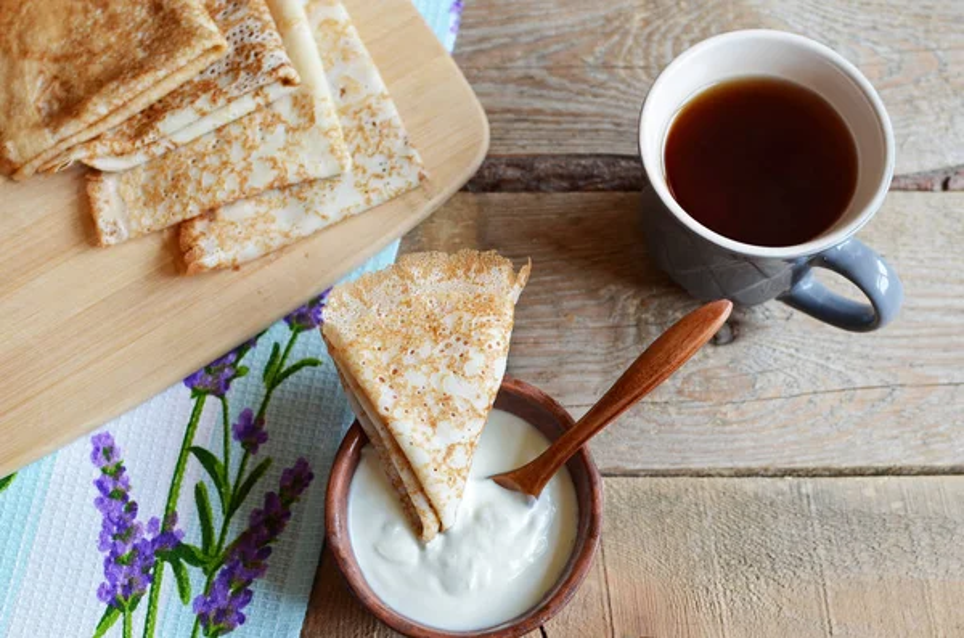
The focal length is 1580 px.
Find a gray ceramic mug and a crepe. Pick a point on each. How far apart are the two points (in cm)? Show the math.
Gray ceramic mug: at (781, 262), depth ≈ 55.4 cm
Crepe: at (424, 367), depth ≈ 55.8 cm
Difference in the image plane ≈ 13.1 cm
Depth difference = 55.8 - 55.4 = 0.4 cm
Total distance = √(difference in the image plane² + depth difference²) = √(13.1² + 0.4²) = 13.1 cm
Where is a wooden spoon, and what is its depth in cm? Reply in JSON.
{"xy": [624, 396], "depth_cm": 53.8}
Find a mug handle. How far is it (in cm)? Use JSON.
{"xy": [860, 277], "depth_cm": 56.1}
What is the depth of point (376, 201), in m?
0.61
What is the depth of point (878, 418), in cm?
61.6
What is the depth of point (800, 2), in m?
0.66
